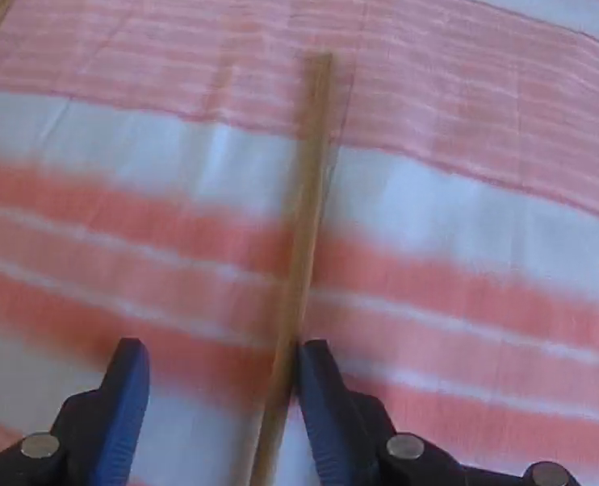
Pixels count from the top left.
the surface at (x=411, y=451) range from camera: 8.0 cm
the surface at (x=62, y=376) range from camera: 12.2 cm
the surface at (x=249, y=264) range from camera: 13.5 cm
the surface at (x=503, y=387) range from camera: 12.5 cm
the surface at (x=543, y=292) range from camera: 13.4 cm
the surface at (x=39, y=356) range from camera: 12.3 cm
